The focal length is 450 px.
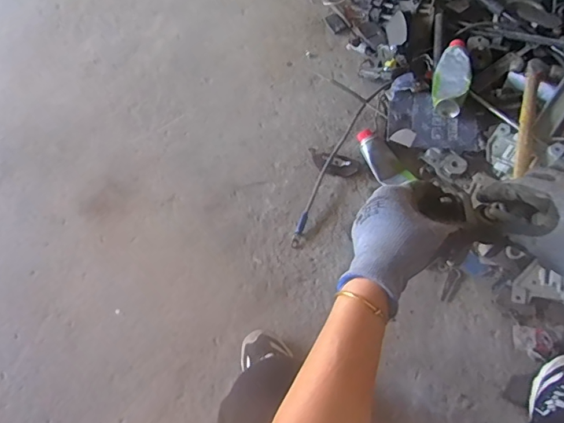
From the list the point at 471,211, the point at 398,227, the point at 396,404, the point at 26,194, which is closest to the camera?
the point at 398,227

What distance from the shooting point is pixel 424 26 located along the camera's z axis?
1171mm

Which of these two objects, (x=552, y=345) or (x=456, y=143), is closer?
(x=552, y=345)

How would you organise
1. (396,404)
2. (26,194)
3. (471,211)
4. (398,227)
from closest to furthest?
1. (398,227)
2. (471,211)
3. (396,404)
4. (26,194)

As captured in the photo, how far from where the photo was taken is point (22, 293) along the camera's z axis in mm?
1020

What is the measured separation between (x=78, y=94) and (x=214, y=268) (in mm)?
631

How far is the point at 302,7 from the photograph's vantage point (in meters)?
1.24

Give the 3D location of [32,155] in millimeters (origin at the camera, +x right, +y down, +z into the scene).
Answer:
(-653, -146, 1156)

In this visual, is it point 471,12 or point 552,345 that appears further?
point 471,12

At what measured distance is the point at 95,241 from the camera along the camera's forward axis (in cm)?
105.1

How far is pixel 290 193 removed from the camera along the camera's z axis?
3.454 ft

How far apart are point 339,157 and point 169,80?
0.52m

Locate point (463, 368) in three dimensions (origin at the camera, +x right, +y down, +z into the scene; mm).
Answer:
(339, 294, 886)

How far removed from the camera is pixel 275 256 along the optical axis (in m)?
1.00

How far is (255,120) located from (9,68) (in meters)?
0.74

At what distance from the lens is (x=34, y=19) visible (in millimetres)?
1314

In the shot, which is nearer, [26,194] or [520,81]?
[520,81]

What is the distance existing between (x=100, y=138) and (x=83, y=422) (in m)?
0.66

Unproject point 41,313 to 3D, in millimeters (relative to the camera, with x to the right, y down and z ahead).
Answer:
(-533, 226, 996)

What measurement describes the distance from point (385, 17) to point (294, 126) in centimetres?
37.7

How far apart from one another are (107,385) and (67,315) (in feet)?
0.59

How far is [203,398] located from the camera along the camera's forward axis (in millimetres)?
910

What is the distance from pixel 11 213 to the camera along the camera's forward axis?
43.28 inches
